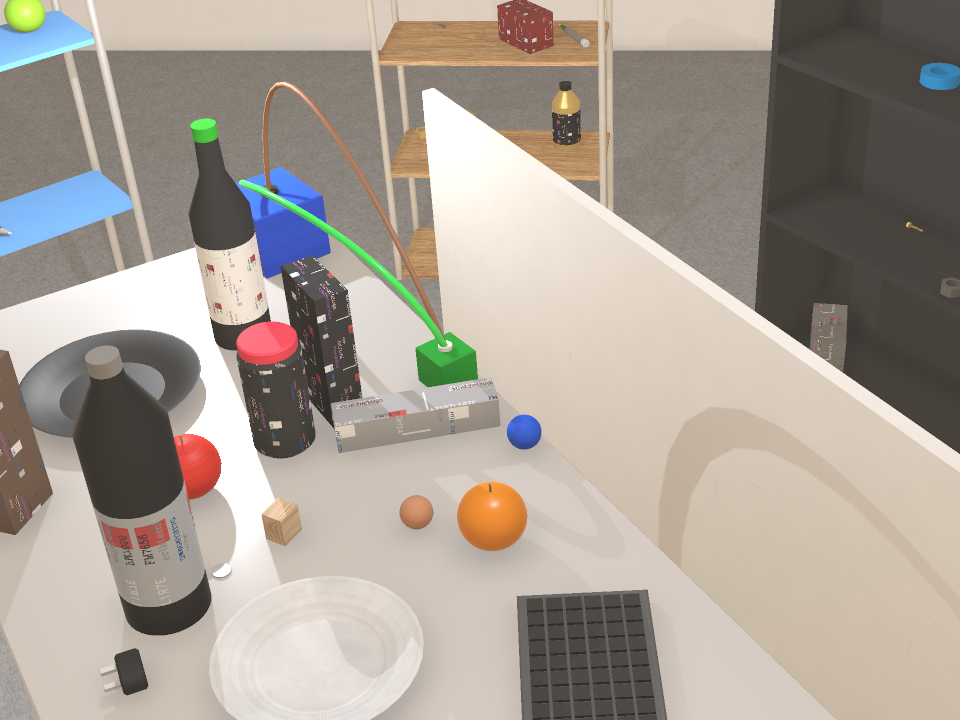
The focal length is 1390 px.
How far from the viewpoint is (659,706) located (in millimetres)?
1251

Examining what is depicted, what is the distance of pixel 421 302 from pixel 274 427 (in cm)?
184.9

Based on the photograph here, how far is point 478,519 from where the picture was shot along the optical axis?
1410 mm

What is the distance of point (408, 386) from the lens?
169.6cm

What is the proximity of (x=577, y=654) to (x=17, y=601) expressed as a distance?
0.58m

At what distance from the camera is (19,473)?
4.936 feet

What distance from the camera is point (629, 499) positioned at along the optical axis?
6.373 feet

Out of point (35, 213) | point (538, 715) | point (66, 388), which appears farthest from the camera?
point (35, 213)

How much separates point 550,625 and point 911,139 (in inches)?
53.23

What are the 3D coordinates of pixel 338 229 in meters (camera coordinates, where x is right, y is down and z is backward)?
(-0.380, -0.350, -3.717)

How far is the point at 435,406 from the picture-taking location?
1592mm

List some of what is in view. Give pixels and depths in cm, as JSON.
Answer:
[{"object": "plate", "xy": [317, 652], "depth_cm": 134.3}]

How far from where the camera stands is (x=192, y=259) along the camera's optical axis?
1.98 meters

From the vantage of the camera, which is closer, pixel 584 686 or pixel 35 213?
pixel 584 686

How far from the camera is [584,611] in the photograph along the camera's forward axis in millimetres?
1352

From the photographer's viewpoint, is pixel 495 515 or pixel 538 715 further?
pixel 495 515

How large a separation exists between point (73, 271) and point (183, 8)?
1.46 metres

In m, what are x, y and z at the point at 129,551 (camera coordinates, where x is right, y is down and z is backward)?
(-0.332, 0.182, -1.314)
